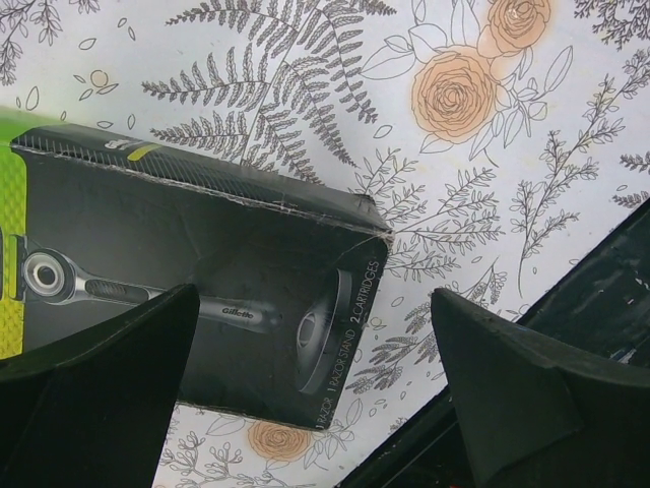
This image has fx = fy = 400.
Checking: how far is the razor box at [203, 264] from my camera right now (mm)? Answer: about 151 mm
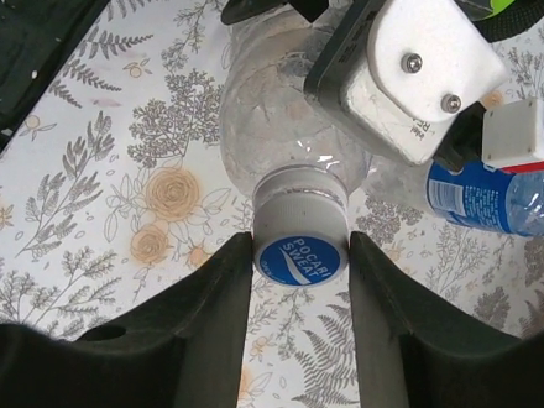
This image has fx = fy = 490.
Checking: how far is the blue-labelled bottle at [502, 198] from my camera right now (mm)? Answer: about 280 mm
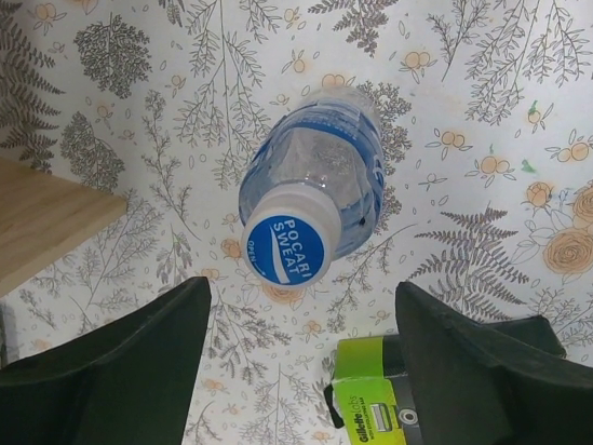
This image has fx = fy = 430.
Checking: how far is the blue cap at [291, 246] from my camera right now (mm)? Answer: about 147 mm
